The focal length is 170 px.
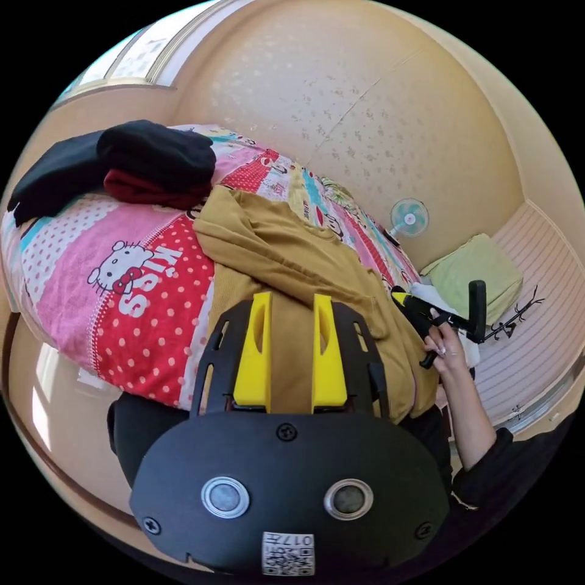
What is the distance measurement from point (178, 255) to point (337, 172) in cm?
176.1

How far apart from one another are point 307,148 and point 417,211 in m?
1.22

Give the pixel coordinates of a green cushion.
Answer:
[475, 274]

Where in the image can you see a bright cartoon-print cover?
(134, 274)

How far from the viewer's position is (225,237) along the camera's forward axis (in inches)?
9.67

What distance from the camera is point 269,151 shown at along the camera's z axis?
1.11 metres

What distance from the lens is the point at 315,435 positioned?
0.04 metres

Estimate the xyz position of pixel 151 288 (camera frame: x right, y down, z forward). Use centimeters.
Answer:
(-18.0, -1.3, 17.2)

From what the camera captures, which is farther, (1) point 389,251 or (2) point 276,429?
(1) point 389,251

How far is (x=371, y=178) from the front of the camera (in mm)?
1388

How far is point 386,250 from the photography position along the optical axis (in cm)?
113.3

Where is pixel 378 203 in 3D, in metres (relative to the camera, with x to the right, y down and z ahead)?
(0.926, -1.043, 1.583)

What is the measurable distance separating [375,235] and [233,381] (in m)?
1.44

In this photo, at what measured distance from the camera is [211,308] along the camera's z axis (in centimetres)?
21.1

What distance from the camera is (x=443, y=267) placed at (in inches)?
74.36

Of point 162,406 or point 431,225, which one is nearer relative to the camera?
point 162,406

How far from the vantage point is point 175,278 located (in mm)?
199

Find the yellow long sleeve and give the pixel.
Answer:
[286, 256]

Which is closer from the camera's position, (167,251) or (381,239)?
(167,251)

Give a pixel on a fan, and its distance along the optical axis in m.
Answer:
(409, 218), 1.376 m

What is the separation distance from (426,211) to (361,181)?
72.3 centimetres
